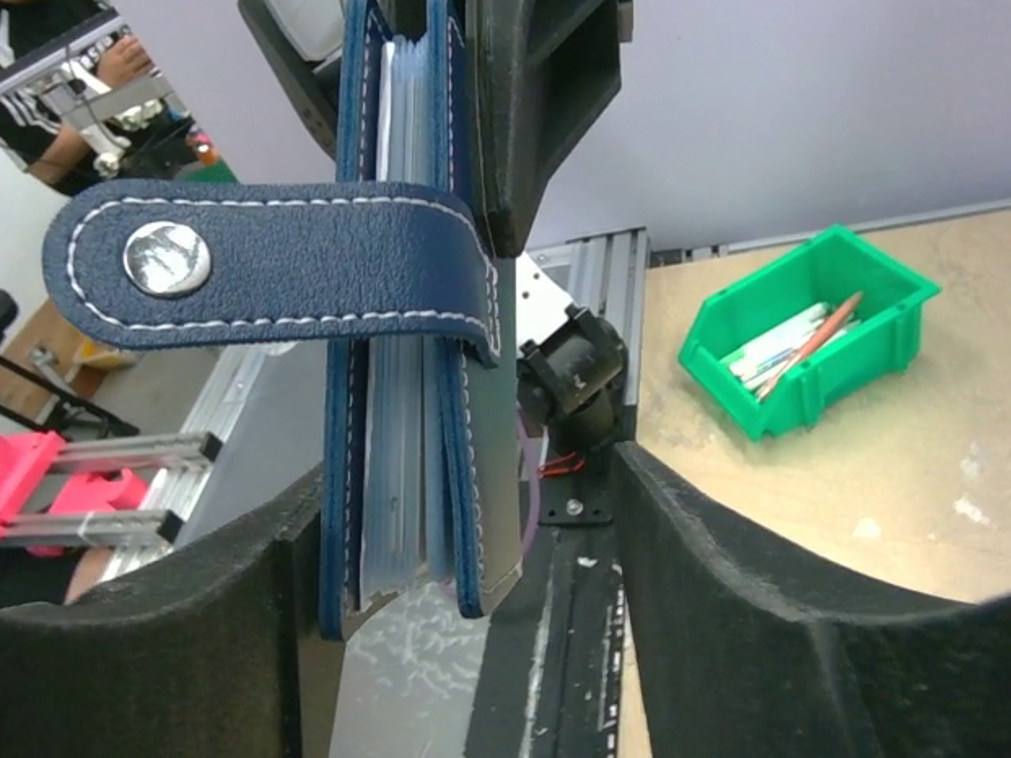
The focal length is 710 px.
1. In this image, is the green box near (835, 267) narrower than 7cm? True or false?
false
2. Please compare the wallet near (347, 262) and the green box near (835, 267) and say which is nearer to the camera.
the wallet
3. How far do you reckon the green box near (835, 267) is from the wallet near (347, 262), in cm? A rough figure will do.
approx. 64cm
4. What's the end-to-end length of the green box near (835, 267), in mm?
approx. 187mm
